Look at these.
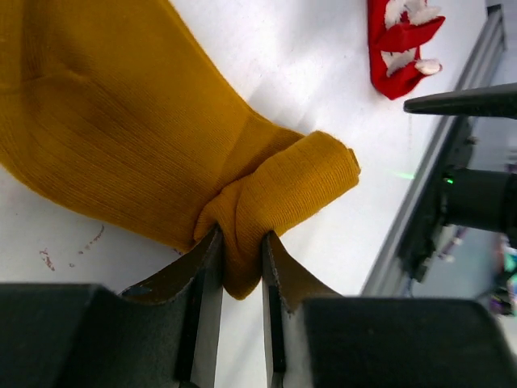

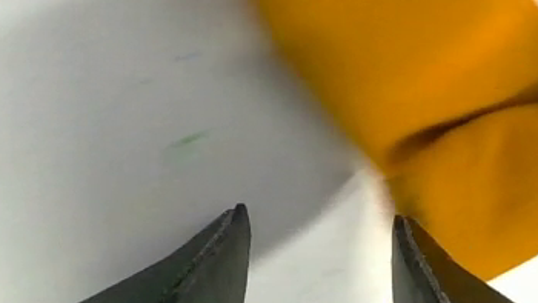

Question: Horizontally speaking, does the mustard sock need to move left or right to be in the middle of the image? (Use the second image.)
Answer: Left

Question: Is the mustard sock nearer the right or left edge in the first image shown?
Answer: Left

